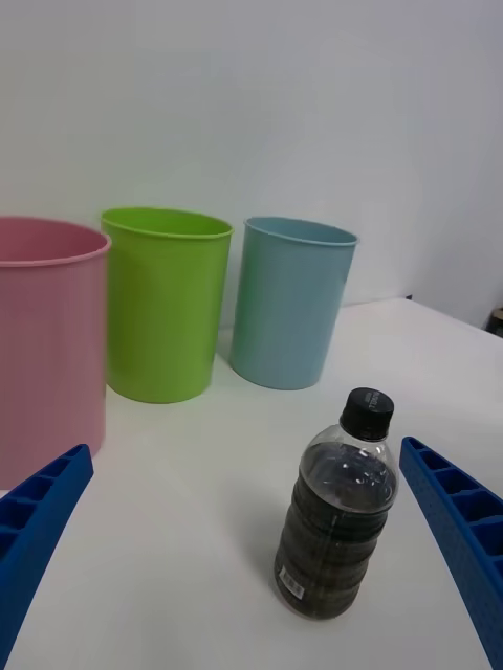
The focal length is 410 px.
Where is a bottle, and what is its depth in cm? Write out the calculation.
Position in the image: (336, 509)
Edges: (293, 490), (386, 515)
Span in the image = sqrt((386 - 293)^2 + (515 - 490)^2) = 96 px
Physical span ≈ 6.5 cm
Distance = focal length * physical span / span in the image = 410 * 6.5 / 96 = 27.8 cm
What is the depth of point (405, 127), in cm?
78.9
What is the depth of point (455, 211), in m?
1.026
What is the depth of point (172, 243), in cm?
44.0
